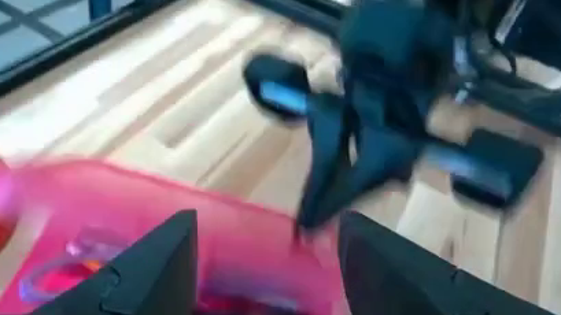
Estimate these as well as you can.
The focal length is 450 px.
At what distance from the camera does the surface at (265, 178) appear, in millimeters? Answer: 436 mm
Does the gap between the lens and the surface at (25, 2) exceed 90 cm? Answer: Yes
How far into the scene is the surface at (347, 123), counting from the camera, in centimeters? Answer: 28.1 cm
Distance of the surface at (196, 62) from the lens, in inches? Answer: 21.4 in
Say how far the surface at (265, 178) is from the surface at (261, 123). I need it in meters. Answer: 0.079 m
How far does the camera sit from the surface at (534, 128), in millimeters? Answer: 600 mm
